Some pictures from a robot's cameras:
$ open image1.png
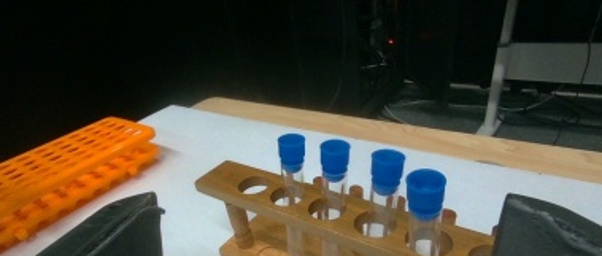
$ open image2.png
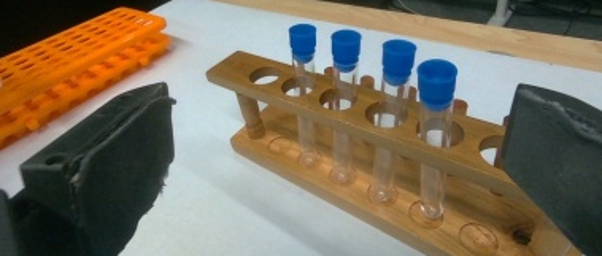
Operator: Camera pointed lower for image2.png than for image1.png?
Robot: Yes
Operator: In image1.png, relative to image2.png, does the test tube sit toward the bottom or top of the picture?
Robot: Bottom
